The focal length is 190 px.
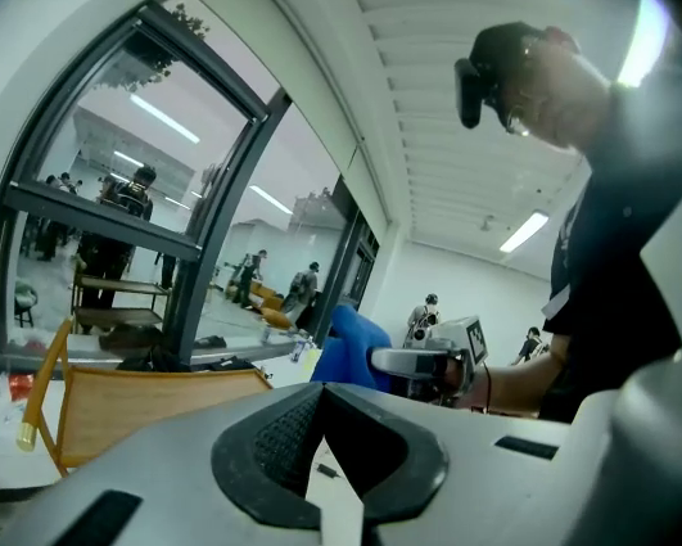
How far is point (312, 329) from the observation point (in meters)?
2.299

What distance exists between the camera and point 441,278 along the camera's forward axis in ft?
11.828

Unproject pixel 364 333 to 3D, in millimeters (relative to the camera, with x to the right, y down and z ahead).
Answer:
(25, 64, 200)

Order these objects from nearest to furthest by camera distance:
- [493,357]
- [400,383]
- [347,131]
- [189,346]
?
[400,383], [189,346], [347,131], [493,357]

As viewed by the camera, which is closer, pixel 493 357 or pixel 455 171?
pixel 455 171

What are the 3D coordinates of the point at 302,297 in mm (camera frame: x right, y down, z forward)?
(-427, 270, 2111)

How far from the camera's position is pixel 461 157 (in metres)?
1.838

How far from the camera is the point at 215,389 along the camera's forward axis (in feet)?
1.583

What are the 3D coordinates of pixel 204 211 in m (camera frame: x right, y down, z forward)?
(-0.652, -0.315, 0.797)

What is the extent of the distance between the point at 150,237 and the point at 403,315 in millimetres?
3646

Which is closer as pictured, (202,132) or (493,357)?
(202,132)

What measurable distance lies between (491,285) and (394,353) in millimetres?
4247

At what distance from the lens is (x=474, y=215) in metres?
2.643

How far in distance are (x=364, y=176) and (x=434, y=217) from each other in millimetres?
1747

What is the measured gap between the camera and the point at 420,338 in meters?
0.276

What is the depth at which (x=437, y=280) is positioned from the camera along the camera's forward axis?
3605mm

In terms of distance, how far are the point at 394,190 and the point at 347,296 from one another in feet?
5.191

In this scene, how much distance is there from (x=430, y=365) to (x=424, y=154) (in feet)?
8.252

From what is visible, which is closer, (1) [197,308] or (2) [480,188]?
(1) [197,308]

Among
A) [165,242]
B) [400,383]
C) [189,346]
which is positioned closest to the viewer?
[400,383]

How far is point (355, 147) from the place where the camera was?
5.682 feet

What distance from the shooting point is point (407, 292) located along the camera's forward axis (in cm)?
364.6

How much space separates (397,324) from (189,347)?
3.319m
